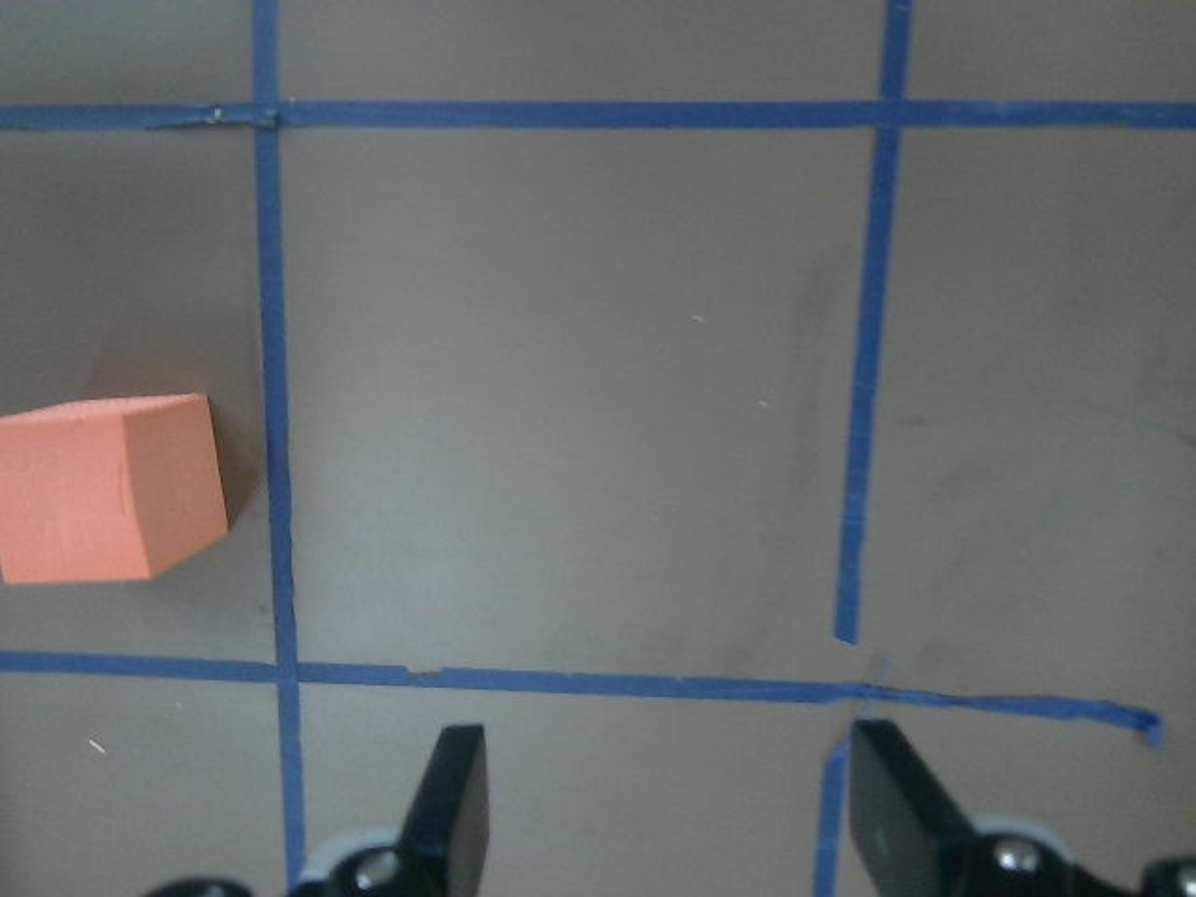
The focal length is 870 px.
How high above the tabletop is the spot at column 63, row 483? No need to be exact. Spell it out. six centimetres
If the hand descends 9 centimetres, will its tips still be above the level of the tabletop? yes
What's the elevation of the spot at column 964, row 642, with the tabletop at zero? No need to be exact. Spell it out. zero centimetres
